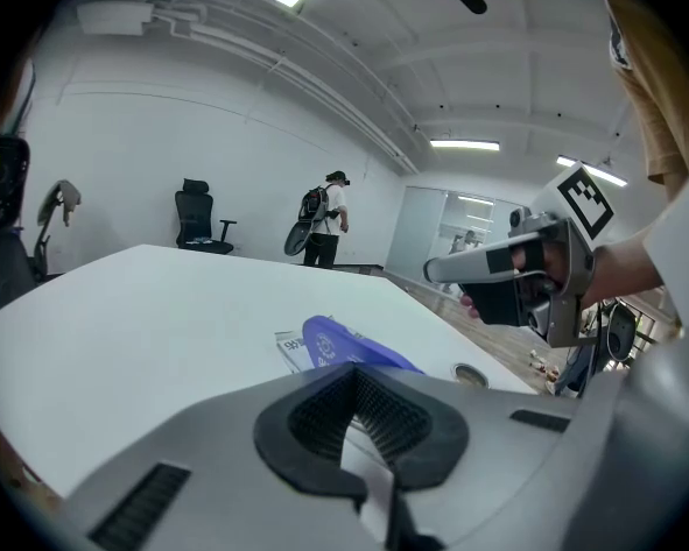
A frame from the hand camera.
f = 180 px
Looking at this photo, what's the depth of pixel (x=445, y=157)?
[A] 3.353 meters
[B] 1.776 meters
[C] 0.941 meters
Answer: A
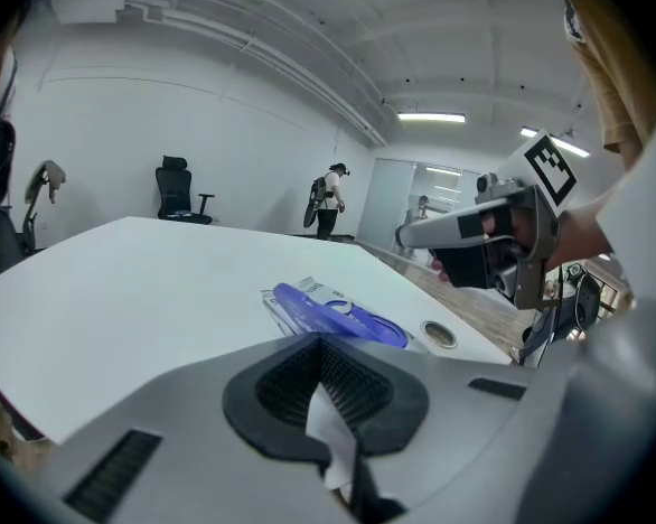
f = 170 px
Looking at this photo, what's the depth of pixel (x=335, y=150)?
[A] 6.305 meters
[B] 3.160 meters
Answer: B
